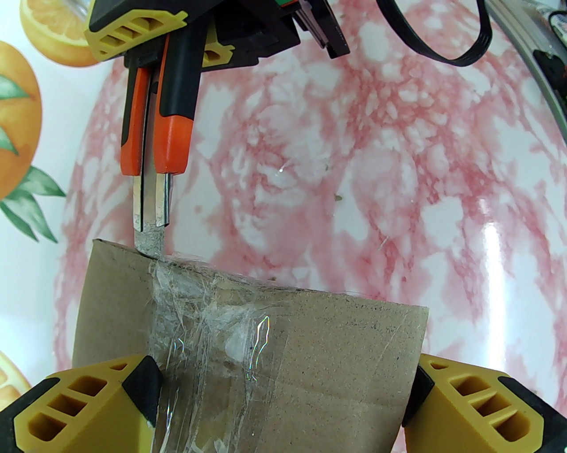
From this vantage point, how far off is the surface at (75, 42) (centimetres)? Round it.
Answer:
37cm
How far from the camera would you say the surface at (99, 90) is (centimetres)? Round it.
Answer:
45cm
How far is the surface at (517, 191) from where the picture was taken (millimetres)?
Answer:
210mm
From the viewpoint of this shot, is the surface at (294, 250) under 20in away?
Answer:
yep
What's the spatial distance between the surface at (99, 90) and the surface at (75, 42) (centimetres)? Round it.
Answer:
13cm
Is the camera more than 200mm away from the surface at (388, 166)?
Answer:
yep
